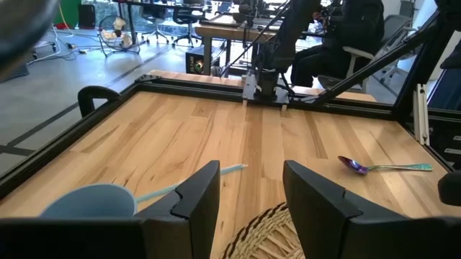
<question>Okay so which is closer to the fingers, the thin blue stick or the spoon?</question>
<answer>closer: the thin blue stick</answer>
